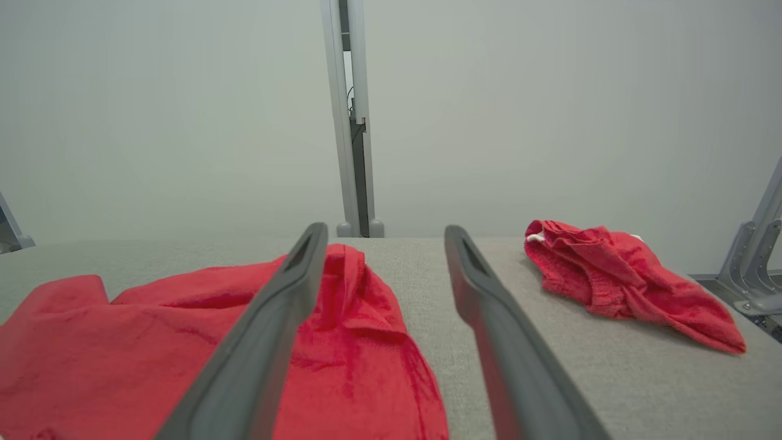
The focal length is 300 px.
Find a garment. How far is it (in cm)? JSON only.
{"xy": [601, 267], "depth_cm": 26.4}
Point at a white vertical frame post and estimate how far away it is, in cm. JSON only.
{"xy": [343, 154], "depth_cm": 72.5}
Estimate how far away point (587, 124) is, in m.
0.661
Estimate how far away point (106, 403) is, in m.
0.186
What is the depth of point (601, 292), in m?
0.261
